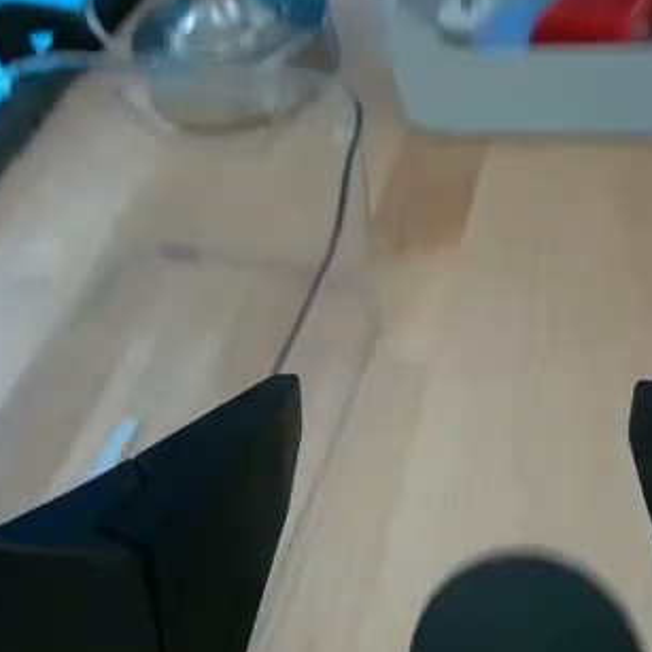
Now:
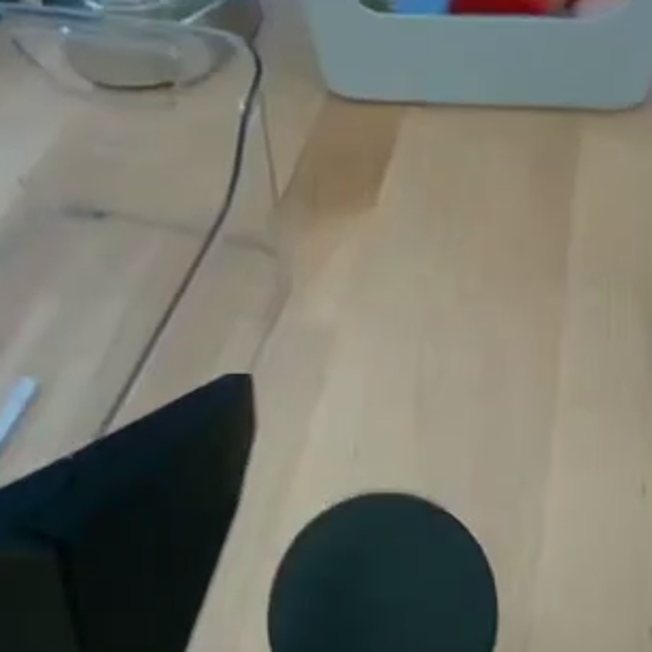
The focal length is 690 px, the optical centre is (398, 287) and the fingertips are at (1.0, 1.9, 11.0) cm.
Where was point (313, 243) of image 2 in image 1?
[402, 280]
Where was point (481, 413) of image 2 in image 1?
[581, 453]
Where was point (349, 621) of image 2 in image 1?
out of view
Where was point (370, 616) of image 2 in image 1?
out of view
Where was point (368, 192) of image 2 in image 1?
[455, 227]
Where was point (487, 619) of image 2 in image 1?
out of view
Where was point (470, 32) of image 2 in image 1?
[552, 64]
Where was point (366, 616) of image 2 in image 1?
out of view
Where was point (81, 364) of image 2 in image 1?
[179, 403]
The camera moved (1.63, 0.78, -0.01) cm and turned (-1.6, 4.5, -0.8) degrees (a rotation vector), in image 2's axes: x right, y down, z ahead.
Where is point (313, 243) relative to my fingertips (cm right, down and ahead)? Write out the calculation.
Same point in image 1: (402, 280)
Lens distortion: small
Without the rotation = (402, 280) rotated by (1.6, -4.5, 0.8) degrees = (348, 260)
Shift in x = 348 - 313 = 35 px
Pixels from centre = 348 - 398 = -50 px
Depth = (focal length · move right - pixels from centre · move ahead) / shift = (690 · 1.63 - (-50) · (-0.01)) / 35 = (1124.7 - 0.5) / 35 = 1124.2 / 35 = 32.1 cm
Right of the camera = (x - centre x) · depth / focal length = (313 - 398) · 32.1 / 690 = -4.0 cm
Down from the camera = (y - centre y) · depth / focal length = (243 - 287) · 32.1 / 690 = -2.0 cm
From the fingertips = (right, down, depth) - fingertips = (-4.0, -2.0, 32.1) - (1.0, 1.9, 11.0) = (-5.0, -3.9, 21.1) cm
Is that point where the fingertips would close? no
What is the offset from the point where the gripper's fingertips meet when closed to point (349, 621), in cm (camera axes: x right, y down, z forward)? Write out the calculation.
Same point in image 1: out of view, so can't triangulate
Depth ≈ 13.3 cm
Right of the camera = (x - centre x) · depth / focal length = (349 - 398) · 13.3 / 690 = -0.9 cm
Down from the camera = (y - centre y) · depth / focal length = (621 - 287) · 13.3 / 690 = 6.4 cm
From the fingertips = (right, down, depth) - fingertips = (-0.9, 6.4, 13.3) - (1.0, 1.9, 11.0) = (-1.9, 4.5, 2.3) cm
Is that point where the fingertips would close? no
